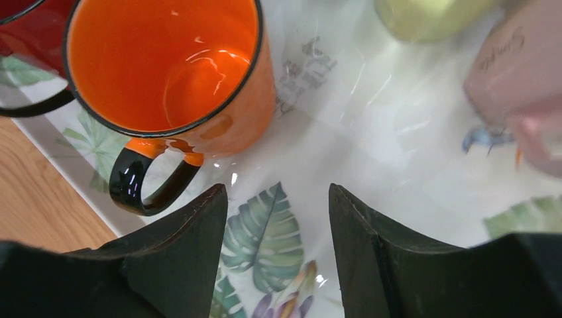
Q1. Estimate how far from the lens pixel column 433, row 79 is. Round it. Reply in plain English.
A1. The estimated depth of pixel column 433, row 79 from the camera is 20 cm.

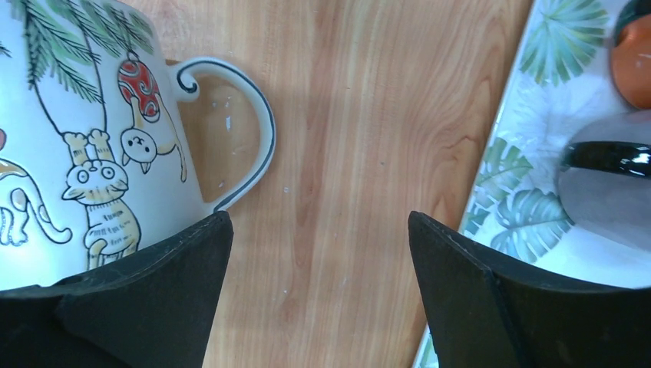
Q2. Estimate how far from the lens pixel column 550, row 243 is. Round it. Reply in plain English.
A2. The estimated depth of pixel column 550, row 243 from the camera is 23 cm.

